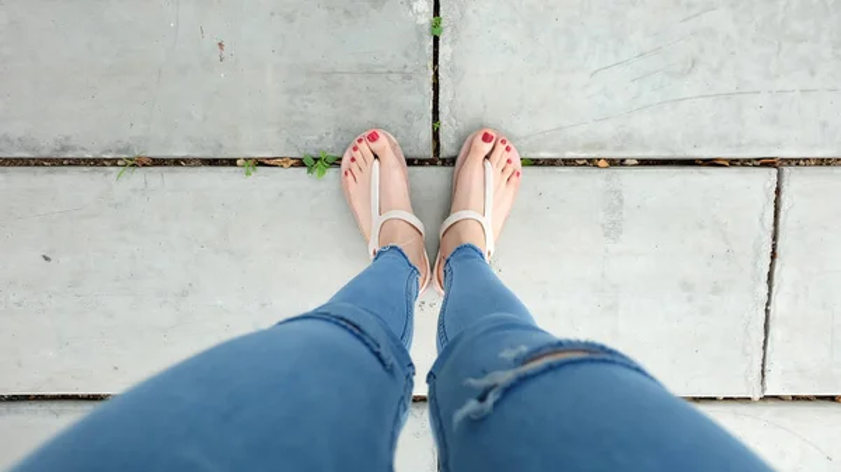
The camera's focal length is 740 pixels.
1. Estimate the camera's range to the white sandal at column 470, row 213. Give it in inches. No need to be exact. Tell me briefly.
About 41 inches from the camera.
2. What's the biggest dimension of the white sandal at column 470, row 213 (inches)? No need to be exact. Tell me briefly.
Approximately 9 inches.
